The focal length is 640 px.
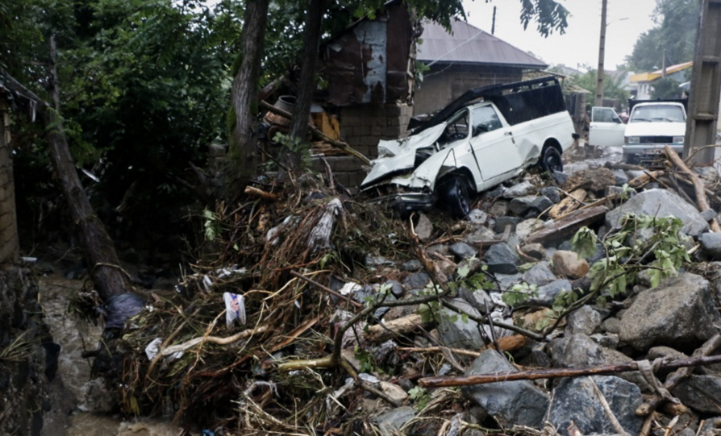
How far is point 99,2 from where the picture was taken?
36.3 feet

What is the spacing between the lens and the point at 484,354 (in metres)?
4.37

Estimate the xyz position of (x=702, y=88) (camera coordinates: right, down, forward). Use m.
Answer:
(5.35, -2.03, 9.97)

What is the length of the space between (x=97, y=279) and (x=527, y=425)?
575 centimetres

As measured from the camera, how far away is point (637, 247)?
4780 mm

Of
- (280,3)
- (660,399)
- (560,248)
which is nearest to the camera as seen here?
(660,399)

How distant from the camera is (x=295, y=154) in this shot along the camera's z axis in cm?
916

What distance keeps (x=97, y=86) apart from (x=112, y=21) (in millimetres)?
2310

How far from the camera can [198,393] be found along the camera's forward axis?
5.62 m

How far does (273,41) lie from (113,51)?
2590 millimetres

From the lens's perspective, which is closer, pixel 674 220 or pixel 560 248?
pixel 674 220

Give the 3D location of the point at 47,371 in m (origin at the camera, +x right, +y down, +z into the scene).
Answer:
(-3.07, 1.50, 6.37)

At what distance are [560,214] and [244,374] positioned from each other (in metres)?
4.33

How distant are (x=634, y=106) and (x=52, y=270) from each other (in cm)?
1350

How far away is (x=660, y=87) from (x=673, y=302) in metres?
38.6

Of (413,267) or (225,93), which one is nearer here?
(413,267)

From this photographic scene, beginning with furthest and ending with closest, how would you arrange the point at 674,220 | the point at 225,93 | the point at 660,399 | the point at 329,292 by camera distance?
1. the point at 225,93
2. the point at 329,292
3. the point at 674,220
4. the point at 660,399

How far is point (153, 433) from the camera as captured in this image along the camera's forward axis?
5915 millimetres

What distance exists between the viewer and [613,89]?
35836mm

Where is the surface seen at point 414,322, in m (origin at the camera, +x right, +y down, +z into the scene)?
(0.46, 0.90, 5.50)

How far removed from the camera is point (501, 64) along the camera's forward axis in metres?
20.7

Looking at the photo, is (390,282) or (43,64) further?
(43,64)

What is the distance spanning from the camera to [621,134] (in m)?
17.8
